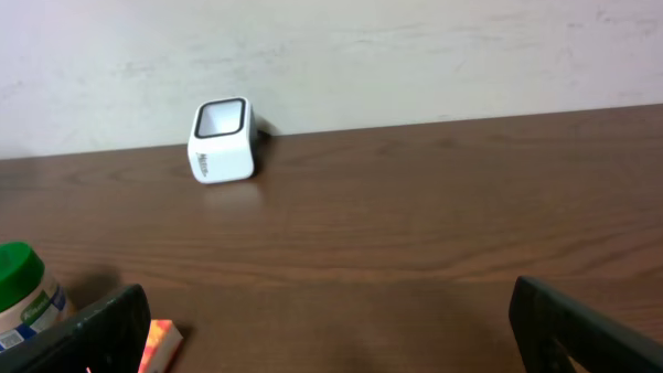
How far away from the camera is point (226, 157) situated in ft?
1.548

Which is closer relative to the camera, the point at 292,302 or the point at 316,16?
the point at 292,302

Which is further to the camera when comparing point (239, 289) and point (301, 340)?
point (239, 289)

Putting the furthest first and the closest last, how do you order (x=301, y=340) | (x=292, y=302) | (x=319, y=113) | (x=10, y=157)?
(x=10, y=157), (x=319, y=113), (x=292, y=302), (x=301, y=340)

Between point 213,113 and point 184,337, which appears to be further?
point 213,113

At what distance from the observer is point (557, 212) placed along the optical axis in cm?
35.3

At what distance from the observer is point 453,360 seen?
24.5 centimetres

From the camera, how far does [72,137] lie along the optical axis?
66.8cm

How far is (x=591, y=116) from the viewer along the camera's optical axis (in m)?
0.512

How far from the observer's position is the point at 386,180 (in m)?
0.443

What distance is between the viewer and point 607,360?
0.212 feet

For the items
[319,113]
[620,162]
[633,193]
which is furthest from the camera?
[319,113]

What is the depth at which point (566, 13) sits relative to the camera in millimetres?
475

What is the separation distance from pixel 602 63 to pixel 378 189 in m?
0.374

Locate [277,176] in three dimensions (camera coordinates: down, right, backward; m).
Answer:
(-0.015, -0.074, -0.491)

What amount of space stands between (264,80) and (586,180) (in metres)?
0.453

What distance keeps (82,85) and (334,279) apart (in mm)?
587

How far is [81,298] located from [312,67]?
41.7 cm

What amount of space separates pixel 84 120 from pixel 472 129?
676 mm

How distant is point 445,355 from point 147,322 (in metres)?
0.216

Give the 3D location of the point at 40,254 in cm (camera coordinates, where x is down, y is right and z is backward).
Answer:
(8.0, -34.4, -41.2)

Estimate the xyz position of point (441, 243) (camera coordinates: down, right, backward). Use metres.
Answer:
(0.053, 0.104, -0.339)

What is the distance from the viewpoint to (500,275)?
0.299 m
